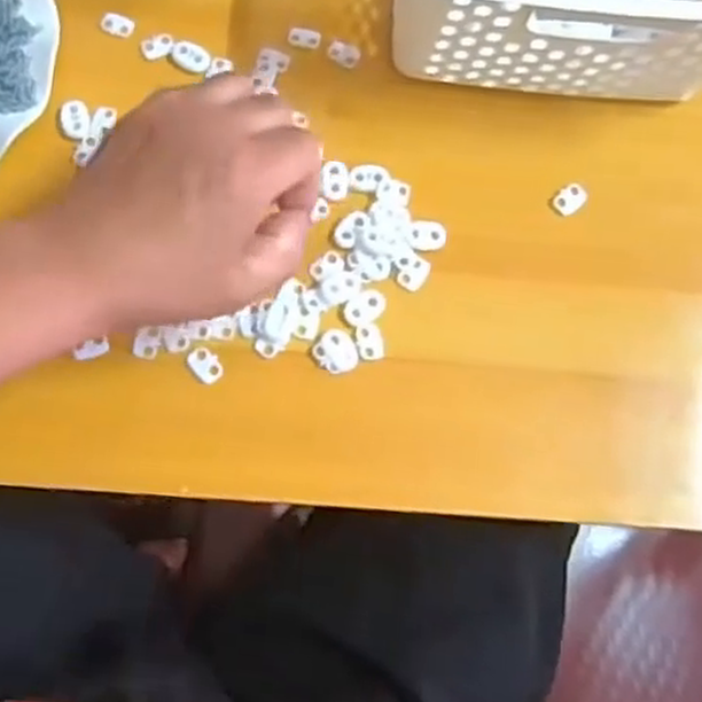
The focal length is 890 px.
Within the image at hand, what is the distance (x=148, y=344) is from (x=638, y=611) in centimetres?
68.3

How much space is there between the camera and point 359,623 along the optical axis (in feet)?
1.579

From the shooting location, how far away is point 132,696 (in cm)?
45.9

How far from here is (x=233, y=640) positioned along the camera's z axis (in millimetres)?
475

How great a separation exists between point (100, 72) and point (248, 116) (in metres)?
0.151

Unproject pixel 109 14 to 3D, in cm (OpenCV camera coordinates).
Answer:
(-13.9, -19.3, 48.2)

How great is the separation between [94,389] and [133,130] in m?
0.151

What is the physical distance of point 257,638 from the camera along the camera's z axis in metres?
0.477

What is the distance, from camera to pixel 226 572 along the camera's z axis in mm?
480

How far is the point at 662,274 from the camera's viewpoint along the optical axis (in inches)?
22.63

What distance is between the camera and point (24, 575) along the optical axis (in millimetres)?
449

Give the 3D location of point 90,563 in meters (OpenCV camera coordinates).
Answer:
(-0.135, 0.106, 0.459)

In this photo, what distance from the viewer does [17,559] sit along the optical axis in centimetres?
44.9

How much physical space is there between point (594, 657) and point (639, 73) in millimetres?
663

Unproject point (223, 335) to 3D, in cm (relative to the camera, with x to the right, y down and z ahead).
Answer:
(-6.7, -1.0, 45.3)

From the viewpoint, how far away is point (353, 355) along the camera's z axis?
17.92 inches

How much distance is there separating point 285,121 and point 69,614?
26.7 centimetres

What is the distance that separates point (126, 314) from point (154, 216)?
4.1cm
